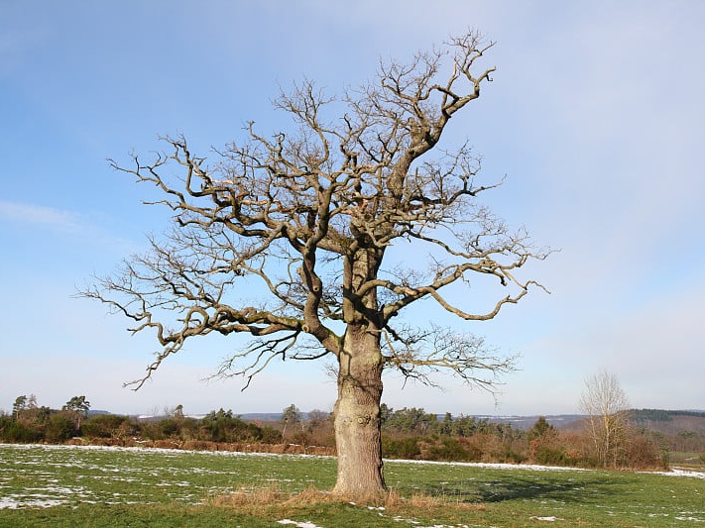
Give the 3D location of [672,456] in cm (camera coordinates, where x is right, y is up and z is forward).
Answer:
(3586, -2153, 6616)

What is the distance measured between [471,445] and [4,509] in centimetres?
3825

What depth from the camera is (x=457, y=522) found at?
34.9 ft

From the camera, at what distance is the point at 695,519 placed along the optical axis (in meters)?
15.2

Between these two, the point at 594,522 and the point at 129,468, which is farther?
the point at 129,468

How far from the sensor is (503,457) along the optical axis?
4337 centimetres

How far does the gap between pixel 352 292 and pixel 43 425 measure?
31.0m

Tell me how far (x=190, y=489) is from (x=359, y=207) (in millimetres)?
9119

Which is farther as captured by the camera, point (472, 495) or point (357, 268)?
point (472, 495)

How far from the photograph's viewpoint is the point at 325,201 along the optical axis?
11257 millimetres

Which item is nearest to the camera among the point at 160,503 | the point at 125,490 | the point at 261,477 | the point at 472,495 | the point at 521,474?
the point at 160,503

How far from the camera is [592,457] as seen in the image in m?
42.5

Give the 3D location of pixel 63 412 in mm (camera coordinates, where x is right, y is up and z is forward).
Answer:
(-19158, -9873, 40227)

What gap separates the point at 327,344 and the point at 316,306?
133cm

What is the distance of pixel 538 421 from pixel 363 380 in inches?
1708

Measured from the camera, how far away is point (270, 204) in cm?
1212

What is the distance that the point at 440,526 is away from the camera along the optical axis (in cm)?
1005

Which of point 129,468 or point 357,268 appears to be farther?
point 129,468

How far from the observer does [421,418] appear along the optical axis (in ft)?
256

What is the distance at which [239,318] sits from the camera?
508 inches

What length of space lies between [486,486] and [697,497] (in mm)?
7957

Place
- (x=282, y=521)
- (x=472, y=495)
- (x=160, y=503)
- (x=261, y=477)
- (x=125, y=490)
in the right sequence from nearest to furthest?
(x=282, y=521) < (x=160, y=503) < (x=125, y=490) < (x=472, y=495) < (x=261, y=477)

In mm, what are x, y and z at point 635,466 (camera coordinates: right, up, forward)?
(19468, -13926, 40763)
